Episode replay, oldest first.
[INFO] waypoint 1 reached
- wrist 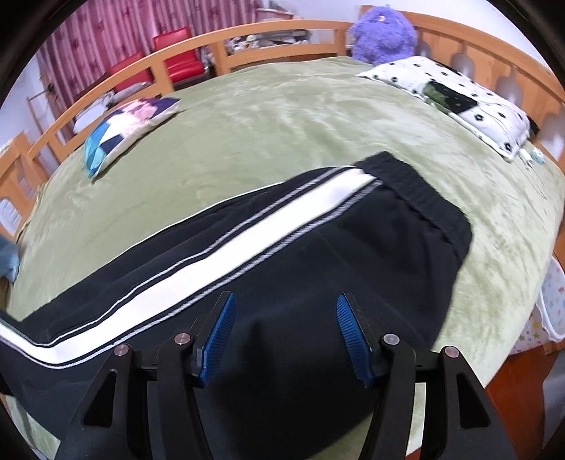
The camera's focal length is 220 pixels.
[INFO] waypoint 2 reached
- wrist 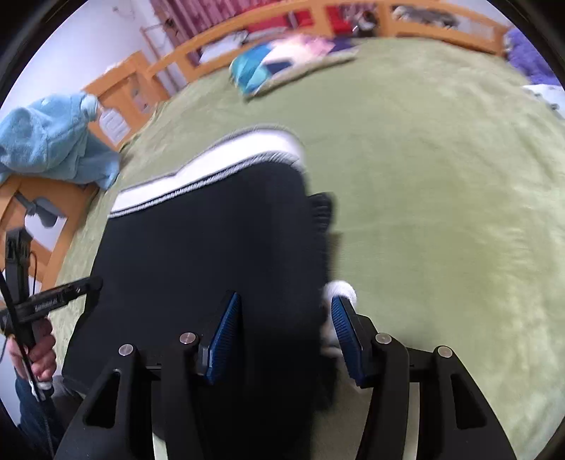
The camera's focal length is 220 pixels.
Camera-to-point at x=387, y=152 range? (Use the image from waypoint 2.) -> approximately 22.8 cm
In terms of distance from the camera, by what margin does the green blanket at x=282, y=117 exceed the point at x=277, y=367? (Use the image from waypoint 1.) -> approximately 28.1 cm
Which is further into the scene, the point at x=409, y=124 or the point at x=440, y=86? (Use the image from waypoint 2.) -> the point at x=440, y=86
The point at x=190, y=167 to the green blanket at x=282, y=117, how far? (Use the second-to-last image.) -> approximately 22.7 cm
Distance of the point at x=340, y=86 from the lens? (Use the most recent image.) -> approximately 36.0 cm
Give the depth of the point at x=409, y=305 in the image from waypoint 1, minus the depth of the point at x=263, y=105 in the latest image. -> -25.0 cm
